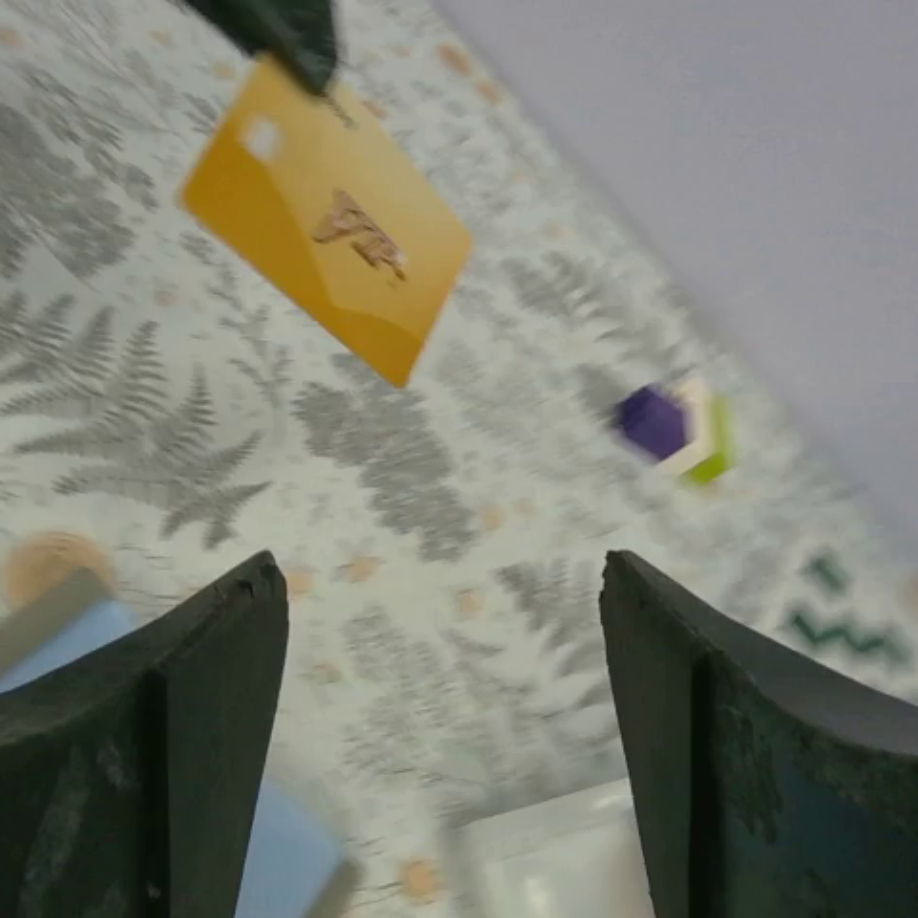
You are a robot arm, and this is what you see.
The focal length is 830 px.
[request] Looking at this frame, should the TCP go left to align with the tan credit card?
[reply] yes
[request] Give the along-axis distance from the fingertip plane to the tan credit card. [cm] A rough figure will do. Write numbers in words.
[reply] ten centimetres
